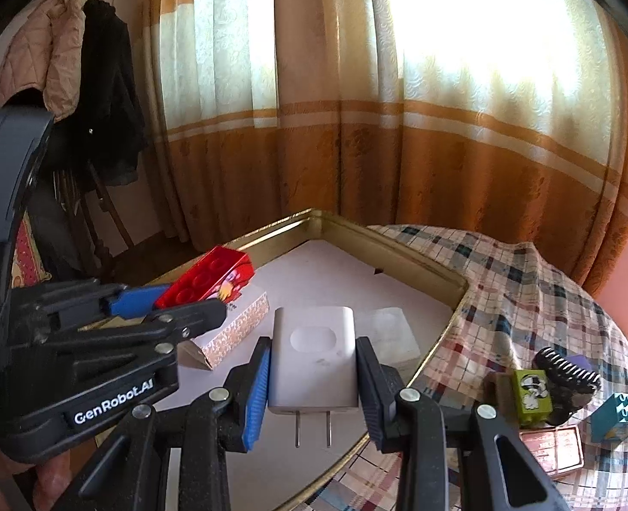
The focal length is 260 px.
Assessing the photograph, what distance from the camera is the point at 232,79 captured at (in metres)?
0.75

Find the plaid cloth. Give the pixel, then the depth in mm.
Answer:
(523,290), 245 mm

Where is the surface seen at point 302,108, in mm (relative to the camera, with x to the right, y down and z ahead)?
(-28, -366, 579)

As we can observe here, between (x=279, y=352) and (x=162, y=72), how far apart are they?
1.42 m

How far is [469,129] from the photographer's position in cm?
44.5

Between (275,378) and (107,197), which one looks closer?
(275,378)

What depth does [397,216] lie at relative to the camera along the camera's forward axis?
651 mm

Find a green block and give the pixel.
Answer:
(532, 395)

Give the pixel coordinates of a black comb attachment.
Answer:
[571,371]

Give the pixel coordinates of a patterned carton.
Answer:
(232, 333)

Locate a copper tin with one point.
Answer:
[553, 449]

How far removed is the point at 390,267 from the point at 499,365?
14.7cm

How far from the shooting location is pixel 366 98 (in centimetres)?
56.9

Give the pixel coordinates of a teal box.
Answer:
[618,414]

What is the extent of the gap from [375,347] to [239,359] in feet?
0.34

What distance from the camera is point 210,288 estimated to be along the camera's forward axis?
0.15 m

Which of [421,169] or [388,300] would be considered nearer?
[388,300]

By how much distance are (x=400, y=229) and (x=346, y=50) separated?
507mm

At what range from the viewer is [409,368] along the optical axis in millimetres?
152

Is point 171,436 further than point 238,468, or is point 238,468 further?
point 238,468

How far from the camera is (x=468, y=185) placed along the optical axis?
1.648 ft

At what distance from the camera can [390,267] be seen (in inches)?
10.33

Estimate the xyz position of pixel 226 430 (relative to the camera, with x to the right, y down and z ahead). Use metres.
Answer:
(-0.026, 0.051, 0.061)
